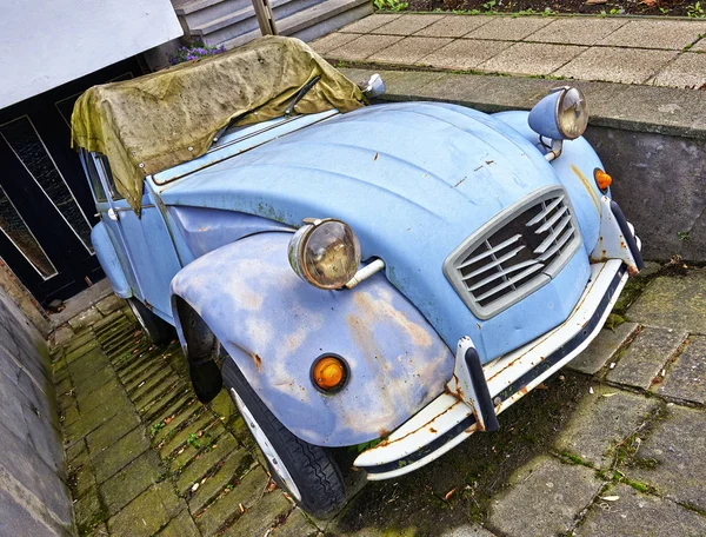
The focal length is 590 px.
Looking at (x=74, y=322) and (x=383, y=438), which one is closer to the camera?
(x=383, y=438)

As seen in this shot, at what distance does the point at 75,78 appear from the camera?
648cm

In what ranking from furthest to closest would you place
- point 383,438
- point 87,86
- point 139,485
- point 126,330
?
point 87,86
point 126,330
point 139,485
point 383,438

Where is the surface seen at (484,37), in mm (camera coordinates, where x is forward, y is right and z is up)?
(5793, 1277, 2251)

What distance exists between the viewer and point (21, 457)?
10.8ft

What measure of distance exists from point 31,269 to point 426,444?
6.63 metres

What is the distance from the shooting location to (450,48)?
18.7 ft

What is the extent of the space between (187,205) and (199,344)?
0.77 m

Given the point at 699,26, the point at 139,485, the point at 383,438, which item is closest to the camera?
the point at 383,438

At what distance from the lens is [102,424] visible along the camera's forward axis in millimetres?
4223

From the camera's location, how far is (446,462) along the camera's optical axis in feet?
8.86

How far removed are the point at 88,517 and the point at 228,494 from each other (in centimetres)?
96

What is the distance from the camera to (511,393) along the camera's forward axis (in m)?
2.26

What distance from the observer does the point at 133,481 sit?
11.4 feet

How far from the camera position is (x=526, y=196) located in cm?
250

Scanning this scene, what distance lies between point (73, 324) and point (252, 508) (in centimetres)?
465

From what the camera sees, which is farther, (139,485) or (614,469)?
(139,485)

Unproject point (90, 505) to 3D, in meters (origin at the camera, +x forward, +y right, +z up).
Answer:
(3.44, -1.52, -1.37)

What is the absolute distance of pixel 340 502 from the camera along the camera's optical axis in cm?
249

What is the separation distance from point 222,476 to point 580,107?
262 cm

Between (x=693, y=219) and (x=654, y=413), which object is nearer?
(x=654, y=413)

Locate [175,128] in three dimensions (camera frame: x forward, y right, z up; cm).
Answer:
(347, -103, 81)

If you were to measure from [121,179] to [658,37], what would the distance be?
4212 mm
